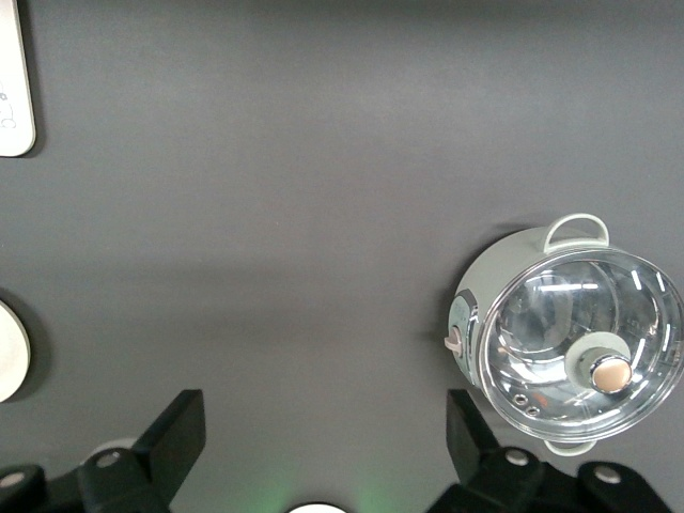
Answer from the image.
If I'm looking through this camera, how far away is the spot at (27, 217) in centimeters? Answer in JSON.
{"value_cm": 57}
camera to the spot at (134, 487) distance pls
Answer in centimeters. Answer in JSON.
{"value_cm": 9}
Could you work out the distance between the spot at (27, 217) and the spot at (612, 48) in centimeters? Answer in JSON.
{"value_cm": 80}
Less than 75 cm from the camera: is that where the spot at (612, 48) is? Answer in JSON.
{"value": true}
How far back from the lens is the spot at (106, 169) in centimeters? Answer in JSON.
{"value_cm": 55}
Can you tell how far the spot at (391, 378) is from the camera in centimeters? Answer in JSON.
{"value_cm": 62}
How far is the spot at (391, 378) to the spot at (106, 169) in centimeters? Answer in JSON.
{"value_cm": 50}
